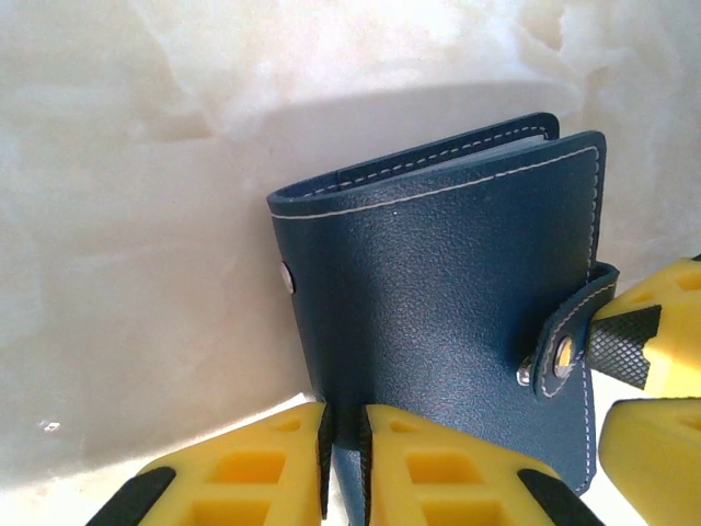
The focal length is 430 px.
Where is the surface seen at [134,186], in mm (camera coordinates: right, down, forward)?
(-38, -15, 79)

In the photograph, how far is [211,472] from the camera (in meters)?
0.065

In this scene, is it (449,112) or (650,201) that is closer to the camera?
(449,112)

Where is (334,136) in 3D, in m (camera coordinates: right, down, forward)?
(-0.002, -0.027, 0.090)

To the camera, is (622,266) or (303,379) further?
(622,266)

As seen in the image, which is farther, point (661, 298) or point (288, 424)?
point (661, 298)

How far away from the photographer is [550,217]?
0.303 ft

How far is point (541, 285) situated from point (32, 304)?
4.05 inches

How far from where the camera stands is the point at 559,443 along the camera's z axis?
4.48 inches

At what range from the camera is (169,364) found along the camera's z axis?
89 mm

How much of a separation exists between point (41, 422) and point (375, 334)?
67mm

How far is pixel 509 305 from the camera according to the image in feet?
0.310

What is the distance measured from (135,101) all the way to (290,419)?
6.4cm

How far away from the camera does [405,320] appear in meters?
0.086

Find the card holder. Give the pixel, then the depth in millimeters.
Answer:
(438,285), 86 millimeters

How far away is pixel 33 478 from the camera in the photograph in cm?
8.5

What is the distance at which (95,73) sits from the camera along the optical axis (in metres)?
0.072

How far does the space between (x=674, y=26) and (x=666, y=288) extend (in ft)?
0.235
